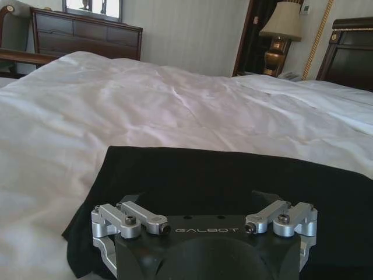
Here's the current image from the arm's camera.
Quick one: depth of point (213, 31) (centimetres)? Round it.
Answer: 339
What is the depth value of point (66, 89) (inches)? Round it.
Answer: 22
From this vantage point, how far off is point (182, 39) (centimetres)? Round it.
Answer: 333
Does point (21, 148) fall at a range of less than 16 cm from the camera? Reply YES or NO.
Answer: NO
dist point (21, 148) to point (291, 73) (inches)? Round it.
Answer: 96
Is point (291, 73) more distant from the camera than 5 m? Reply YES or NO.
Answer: NO
